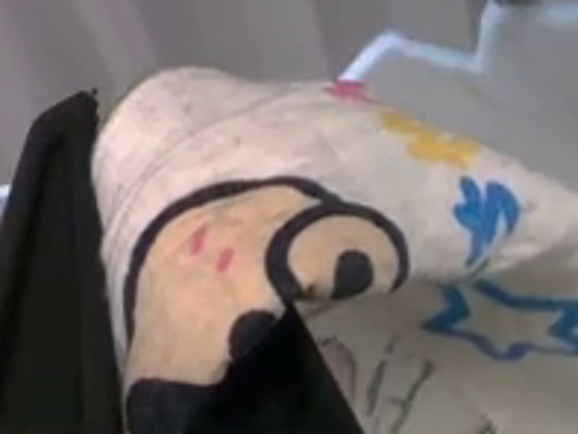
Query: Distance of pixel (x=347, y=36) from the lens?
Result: 148cm or so.
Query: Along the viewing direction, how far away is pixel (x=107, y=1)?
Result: Looks like 129cm.
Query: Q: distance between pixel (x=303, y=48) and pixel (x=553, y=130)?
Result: Roughly 35cm.
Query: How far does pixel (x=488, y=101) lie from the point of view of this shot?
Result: 144cm.
